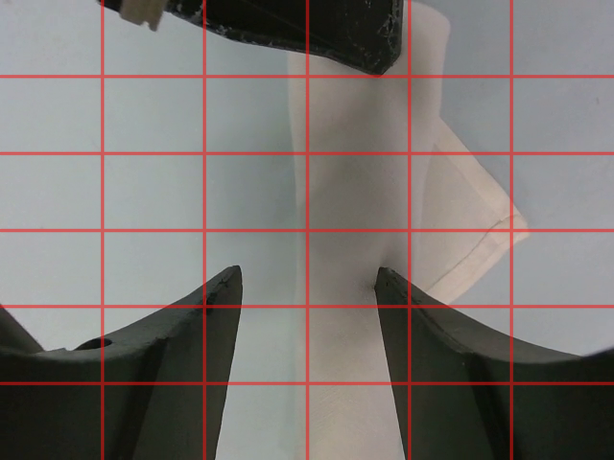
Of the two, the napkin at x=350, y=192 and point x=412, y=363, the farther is the napkin at x=350, y=192.
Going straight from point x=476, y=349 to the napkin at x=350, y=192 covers 4 in.
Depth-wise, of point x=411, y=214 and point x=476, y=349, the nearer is point x=476, y=349.
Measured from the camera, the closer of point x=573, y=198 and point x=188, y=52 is point x=188, y=52.
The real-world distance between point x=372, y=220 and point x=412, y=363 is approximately 3 in.
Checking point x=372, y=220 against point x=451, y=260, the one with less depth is point x=372, y=220.
